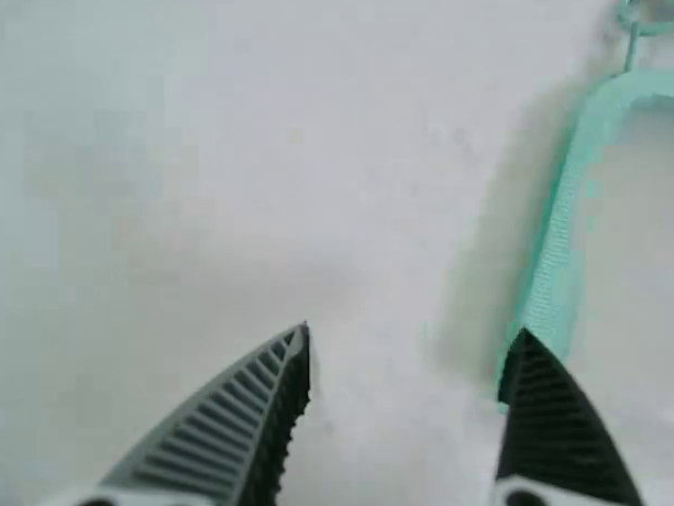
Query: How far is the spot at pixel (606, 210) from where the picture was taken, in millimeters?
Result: ~170 mm
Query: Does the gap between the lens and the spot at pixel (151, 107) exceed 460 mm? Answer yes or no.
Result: no
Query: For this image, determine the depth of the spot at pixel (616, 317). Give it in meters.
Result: ~0.180 m
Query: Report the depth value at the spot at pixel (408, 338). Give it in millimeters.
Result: ~195 mm
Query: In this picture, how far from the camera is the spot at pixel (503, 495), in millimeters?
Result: ~79 mm
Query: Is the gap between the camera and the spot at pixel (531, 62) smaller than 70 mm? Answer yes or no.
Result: no
